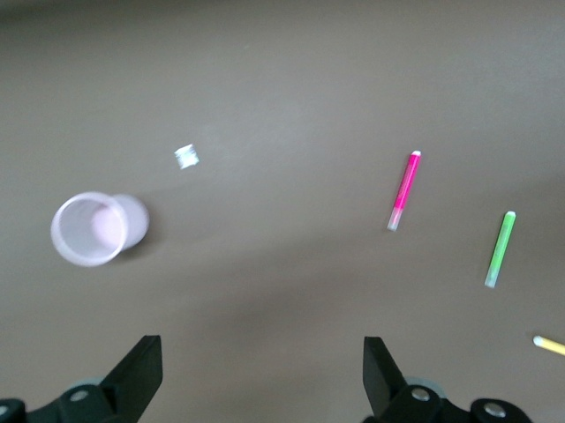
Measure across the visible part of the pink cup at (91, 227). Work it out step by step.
Physical size ≈ 12.6 cm
Endpoints: (56, 250), (137, 200)
Size in the image = √((137 - 56)² + (250 - 200)²) = 95 px
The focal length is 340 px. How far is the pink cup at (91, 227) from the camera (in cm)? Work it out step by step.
Depth = focal length × physical size / size in the image = 340 × 12.6 / 95 = 45.1 cm
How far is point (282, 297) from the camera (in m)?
0.556
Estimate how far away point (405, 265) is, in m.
0.567
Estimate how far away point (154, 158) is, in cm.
52.0
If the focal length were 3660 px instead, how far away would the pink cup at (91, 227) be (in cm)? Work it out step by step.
Depth = focal length × physical size / size in the image = 3660 × 12.6 / 95 = 485.4 cm
